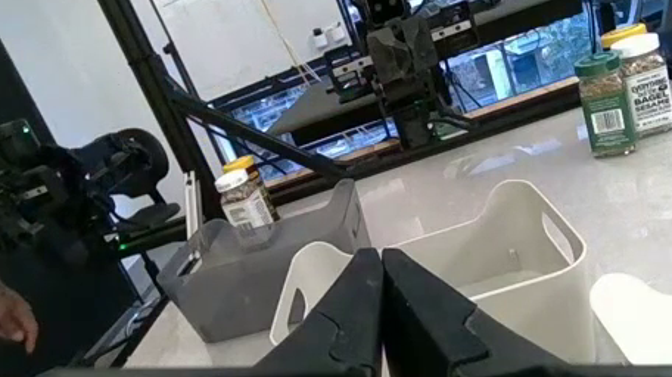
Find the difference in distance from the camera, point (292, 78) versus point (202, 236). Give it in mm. 3023
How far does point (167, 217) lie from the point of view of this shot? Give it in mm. 856
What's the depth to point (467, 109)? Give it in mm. 861
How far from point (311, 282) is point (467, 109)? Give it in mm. 576
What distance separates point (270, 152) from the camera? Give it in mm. 840
